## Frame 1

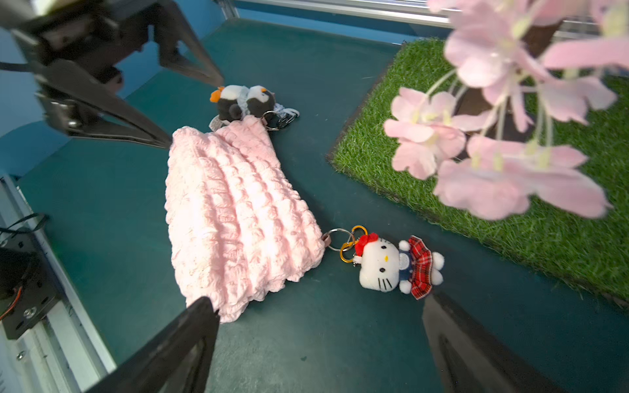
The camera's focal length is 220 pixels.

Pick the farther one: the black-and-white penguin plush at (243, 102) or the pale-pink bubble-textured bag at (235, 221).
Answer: the black-and-white penguin plush
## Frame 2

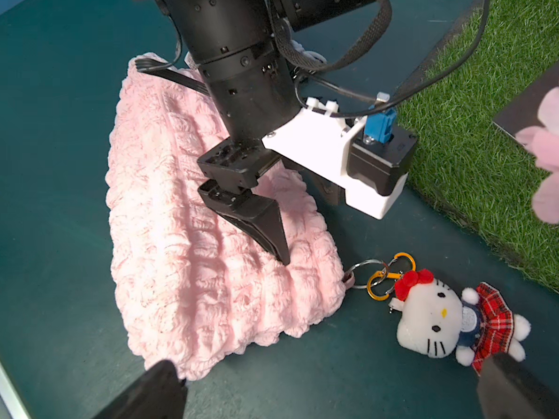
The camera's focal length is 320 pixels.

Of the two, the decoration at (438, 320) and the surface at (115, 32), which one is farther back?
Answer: the surface at (115, 32)
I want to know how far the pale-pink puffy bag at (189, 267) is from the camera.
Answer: 0.250 meters
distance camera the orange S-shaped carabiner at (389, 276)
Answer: 0.285 meters
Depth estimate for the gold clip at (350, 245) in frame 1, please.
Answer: 0.304 meters
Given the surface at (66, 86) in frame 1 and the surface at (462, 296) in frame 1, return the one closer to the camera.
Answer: the surface at (66, 86) in frame 1
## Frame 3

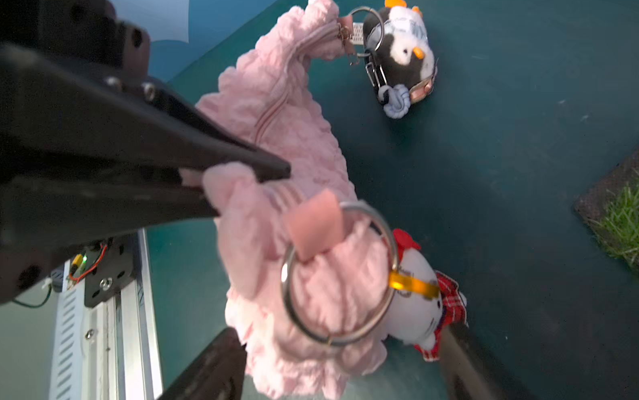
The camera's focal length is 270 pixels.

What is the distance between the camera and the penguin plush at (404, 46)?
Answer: 0.261 meters
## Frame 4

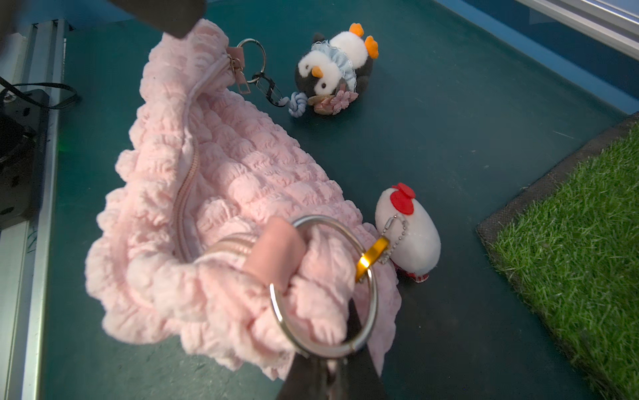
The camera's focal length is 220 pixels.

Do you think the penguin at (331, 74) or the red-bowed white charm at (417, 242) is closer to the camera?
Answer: the red-bowed white charm
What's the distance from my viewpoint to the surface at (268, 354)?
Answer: 0.084 meters
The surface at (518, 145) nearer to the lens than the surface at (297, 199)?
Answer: no
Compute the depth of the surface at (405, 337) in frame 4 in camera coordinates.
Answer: 0.187 meters
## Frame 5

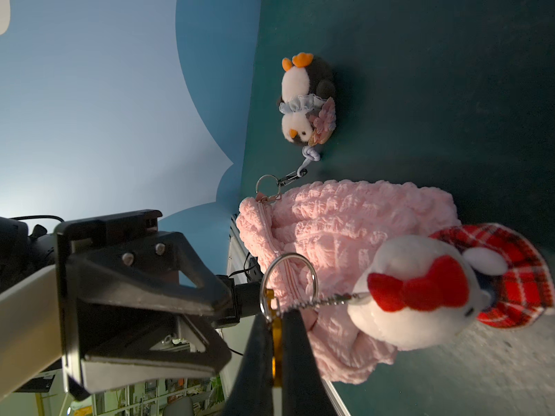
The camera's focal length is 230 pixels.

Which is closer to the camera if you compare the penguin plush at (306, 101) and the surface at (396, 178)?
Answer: the surface at (396, 178)
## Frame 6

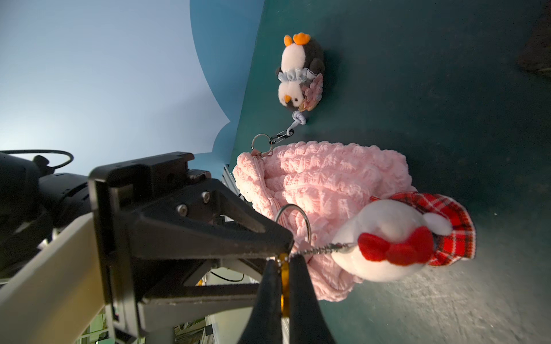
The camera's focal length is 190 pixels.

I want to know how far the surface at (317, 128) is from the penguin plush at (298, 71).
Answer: 0.091 meters
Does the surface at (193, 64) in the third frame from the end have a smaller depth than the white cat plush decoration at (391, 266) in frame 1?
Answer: yes
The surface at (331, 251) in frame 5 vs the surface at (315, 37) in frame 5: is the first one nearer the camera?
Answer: yes
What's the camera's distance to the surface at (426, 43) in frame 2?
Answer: 0.394 meters
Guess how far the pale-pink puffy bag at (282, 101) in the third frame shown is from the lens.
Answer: 0.185 meters
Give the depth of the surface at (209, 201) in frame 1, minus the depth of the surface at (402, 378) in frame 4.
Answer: 0.118 meters
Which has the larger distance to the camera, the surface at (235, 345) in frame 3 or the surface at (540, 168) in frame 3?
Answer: the surface at (540, 168) in frame 3
